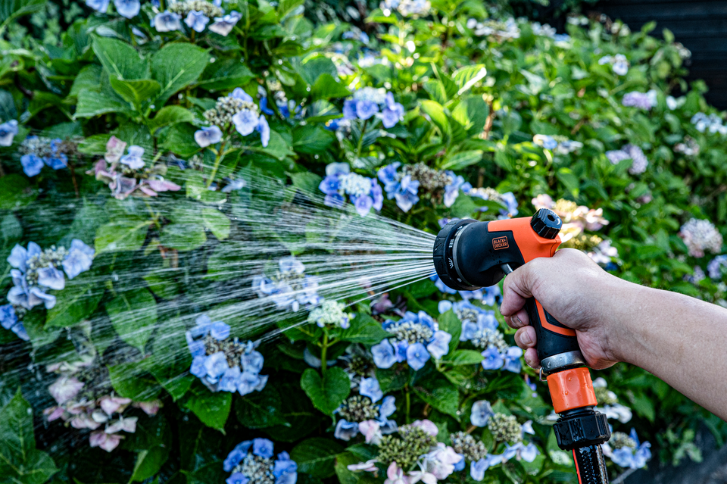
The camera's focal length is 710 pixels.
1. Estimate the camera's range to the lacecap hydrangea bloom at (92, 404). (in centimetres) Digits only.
74.5
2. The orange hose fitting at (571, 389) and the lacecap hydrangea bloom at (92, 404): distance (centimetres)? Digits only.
48.3
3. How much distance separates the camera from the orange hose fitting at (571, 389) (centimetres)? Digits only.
60.6
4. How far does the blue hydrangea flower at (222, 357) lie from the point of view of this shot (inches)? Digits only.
28.1
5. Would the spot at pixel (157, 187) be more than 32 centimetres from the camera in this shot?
Yes
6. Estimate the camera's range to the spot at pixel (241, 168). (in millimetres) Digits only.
775
